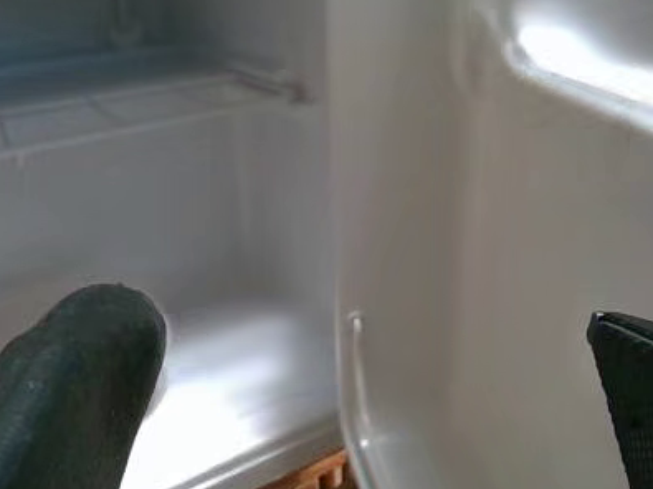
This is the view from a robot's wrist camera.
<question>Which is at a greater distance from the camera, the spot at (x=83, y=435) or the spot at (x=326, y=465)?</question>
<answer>The spot at (x=326, y=465).</answer>
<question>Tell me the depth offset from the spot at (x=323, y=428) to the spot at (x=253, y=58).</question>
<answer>6.8 cm.</answer>
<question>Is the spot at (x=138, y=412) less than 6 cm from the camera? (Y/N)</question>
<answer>N.</answer>
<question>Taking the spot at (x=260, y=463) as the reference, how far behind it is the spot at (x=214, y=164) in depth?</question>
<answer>11.3 cm.</answer>
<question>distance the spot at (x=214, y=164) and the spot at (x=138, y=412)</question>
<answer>45.8 cm.</answer>
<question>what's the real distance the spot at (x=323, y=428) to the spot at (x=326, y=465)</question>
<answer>2.6 cm.</answer>
